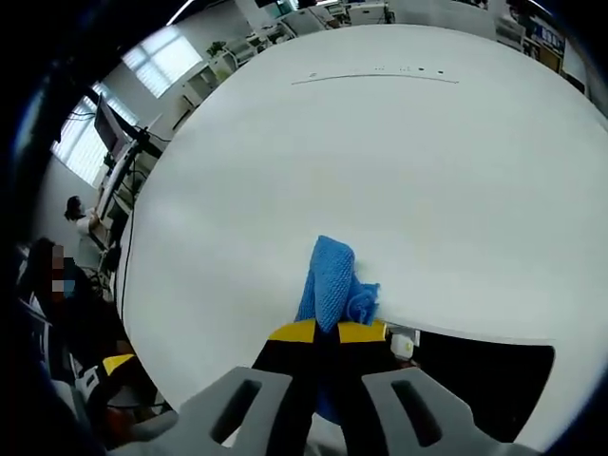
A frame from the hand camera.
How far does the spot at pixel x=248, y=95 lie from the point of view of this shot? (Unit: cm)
35.7 cm

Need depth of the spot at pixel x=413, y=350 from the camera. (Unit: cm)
10.5 cm

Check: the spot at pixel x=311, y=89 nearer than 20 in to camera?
yes

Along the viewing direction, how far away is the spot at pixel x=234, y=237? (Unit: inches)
7.6 in

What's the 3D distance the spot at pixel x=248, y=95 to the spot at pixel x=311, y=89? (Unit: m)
0.184 m

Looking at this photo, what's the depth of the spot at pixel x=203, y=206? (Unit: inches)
9.2 in

